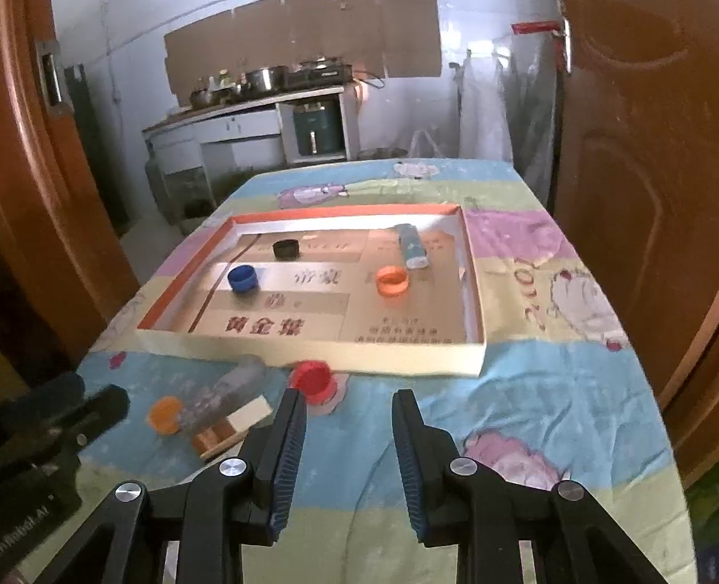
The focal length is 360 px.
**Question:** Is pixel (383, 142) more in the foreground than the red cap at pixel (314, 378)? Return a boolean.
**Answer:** false

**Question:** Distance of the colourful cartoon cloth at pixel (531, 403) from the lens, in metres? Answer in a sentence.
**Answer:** The colourful cartoon cloth at pixel (531, 403) is at a depth of 0.218 m.

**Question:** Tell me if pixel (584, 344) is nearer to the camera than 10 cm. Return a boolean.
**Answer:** false

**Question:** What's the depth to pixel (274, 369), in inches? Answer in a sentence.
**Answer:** The distance between the lens and pixel (274, 369) is 10.5 in.

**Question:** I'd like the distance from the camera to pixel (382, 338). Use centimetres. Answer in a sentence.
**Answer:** From the viewpoint of this photo, pixel (382, 338) is 28.4 cm away.

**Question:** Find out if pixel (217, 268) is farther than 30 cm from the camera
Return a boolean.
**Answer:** true

